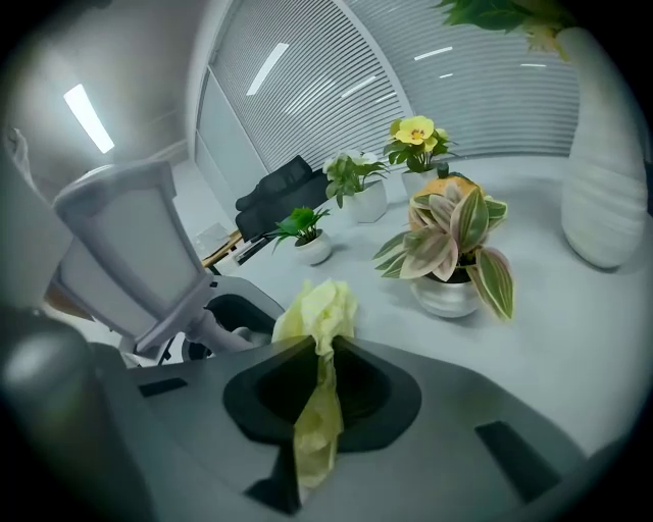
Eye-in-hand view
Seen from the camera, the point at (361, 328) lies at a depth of 129 mm.
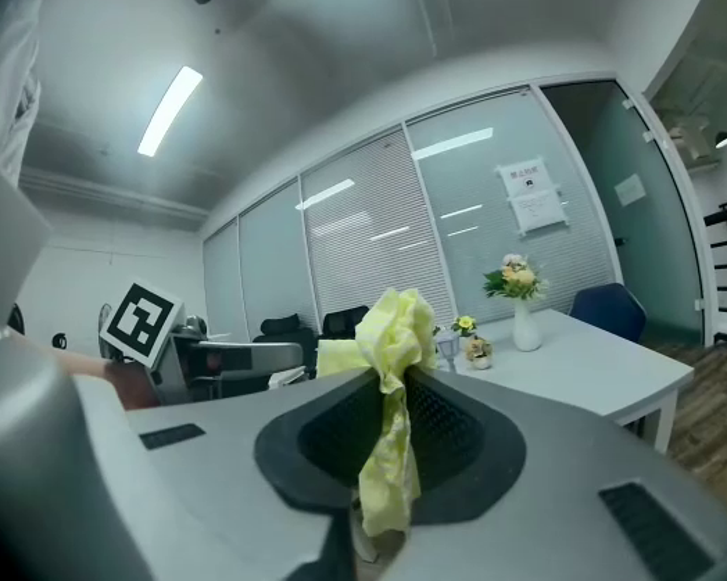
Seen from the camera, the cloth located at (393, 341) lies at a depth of 111 mm.
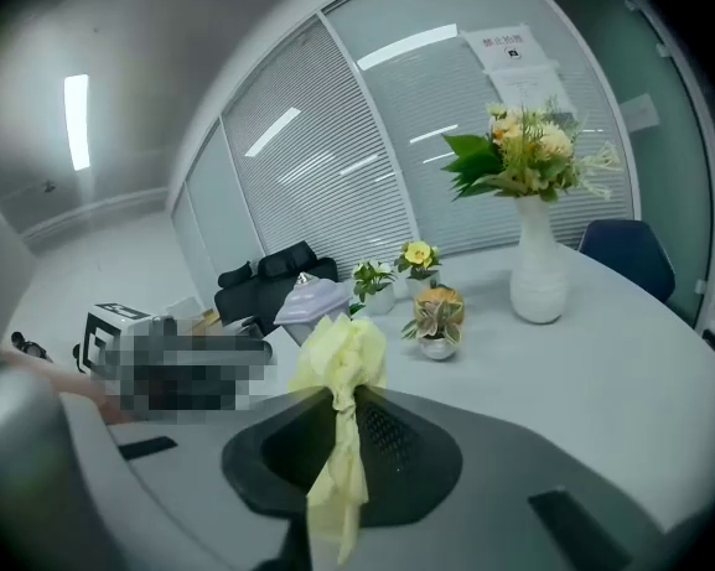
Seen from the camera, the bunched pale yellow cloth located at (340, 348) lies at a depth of 106 mm.
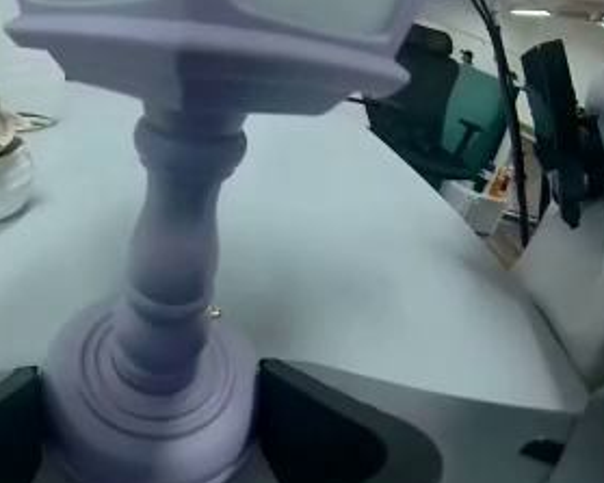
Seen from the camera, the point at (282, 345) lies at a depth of 142 mm.
